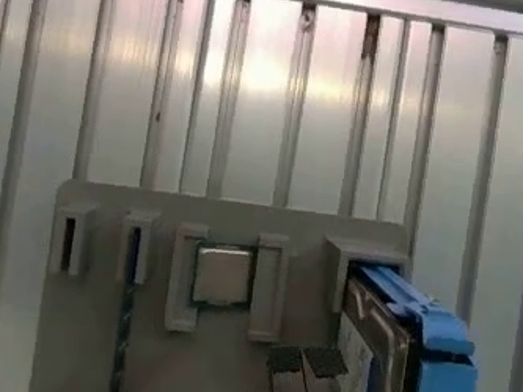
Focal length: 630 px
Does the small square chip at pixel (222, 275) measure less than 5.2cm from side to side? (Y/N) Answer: Y.
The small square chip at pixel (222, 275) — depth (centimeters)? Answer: 35.2cm.
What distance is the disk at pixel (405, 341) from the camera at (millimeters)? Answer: 220mm.
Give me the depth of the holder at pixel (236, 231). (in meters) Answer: 0.360m.
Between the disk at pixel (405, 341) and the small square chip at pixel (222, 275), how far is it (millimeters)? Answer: 152mm.
